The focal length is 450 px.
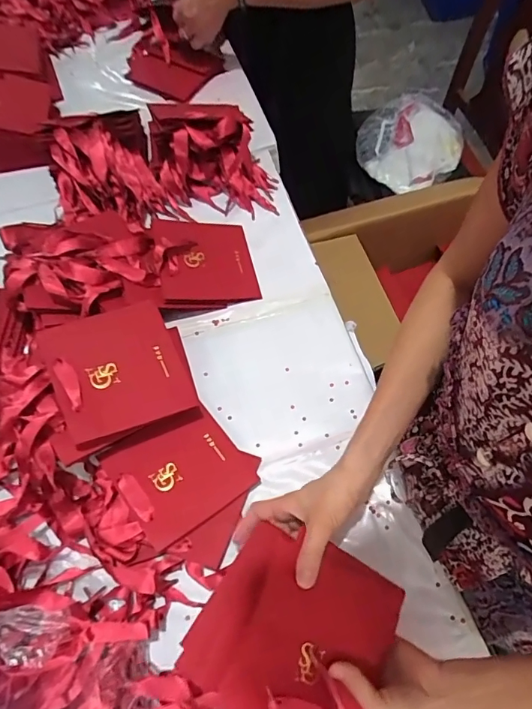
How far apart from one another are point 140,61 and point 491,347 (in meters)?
1.009

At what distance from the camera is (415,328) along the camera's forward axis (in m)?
0.448

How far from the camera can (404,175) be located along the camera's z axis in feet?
3.914

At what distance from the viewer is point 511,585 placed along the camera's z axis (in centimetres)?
37.9

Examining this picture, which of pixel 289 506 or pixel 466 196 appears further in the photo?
pixel 466 196

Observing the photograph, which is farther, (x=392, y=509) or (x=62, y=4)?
(x=62, y=4)

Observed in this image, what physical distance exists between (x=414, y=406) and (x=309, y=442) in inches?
6.88

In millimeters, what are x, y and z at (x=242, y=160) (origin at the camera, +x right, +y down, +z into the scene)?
(-31, -296, 731)

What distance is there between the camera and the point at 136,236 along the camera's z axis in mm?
664

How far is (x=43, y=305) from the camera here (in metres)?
0.608

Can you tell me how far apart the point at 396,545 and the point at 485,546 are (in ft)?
0.454

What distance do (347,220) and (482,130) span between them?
667 mm

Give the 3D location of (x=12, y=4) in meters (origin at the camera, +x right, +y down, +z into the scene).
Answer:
(-0.511, -0.710, 1.045)

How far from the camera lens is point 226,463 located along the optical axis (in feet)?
1.826

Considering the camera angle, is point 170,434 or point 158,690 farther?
point 170,434

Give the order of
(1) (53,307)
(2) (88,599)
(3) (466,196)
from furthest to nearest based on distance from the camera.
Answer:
(3) (466,196)
(1) (53,307)
(2) (88,599)

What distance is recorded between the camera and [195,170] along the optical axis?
744 millimetres

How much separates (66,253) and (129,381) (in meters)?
0.202

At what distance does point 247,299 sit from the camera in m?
0.674

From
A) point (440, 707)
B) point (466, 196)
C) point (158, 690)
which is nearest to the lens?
point (440, 707)

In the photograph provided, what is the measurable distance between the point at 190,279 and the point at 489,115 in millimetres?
1154

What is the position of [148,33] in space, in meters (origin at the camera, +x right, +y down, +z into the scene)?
(-0.218, -0.606, 0.942)

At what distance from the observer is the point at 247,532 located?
469 millimetres
